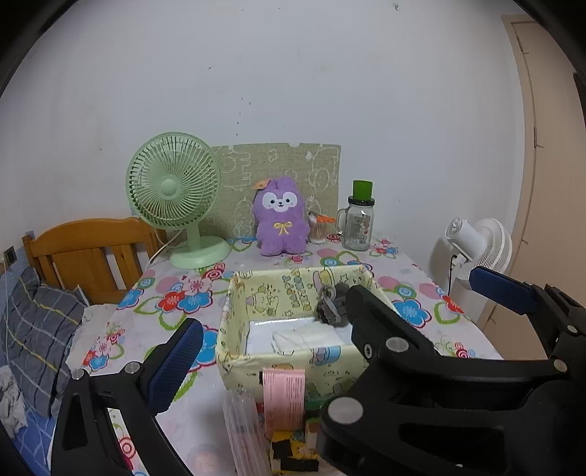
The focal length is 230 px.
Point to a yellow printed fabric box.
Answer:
(234, 352)

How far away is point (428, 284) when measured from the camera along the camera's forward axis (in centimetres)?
45.4

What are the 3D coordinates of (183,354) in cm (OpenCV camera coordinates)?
(-5.2, 4.6, 8.8)

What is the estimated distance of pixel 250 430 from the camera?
15.4cm

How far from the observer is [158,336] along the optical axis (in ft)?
1.024

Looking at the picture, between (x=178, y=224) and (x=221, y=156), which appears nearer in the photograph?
(x=178, y=224)

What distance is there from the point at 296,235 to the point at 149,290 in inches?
15.14

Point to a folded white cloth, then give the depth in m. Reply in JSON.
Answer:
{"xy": [308, 337], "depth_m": 0.286}

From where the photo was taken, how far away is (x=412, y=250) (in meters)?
0.805

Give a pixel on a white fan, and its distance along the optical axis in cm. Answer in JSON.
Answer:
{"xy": [480, 249], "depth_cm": 60.7}

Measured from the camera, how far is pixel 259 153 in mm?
598

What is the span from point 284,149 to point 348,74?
1.060 ft

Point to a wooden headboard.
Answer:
(88, 253)

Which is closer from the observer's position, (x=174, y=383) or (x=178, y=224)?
(x=174, y=383)

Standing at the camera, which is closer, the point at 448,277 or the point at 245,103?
the point at 245,103

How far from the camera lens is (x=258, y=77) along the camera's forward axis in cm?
48.9

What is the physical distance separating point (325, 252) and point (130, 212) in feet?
2.118

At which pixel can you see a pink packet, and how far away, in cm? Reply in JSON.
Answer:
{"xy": [284, 388], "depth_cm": 18.4}

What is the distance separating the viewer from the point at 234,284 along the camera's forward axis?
11.62 inches

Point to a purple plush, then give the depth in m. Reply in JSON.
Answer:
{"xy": [280, 220], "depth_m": 0.564}

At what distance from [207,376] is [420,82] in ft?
3.214

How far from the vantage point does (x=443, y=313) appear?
0.361 meters

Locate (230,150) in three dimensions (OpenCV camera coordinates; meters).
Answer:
(-0.187, -0.305, 0.582)
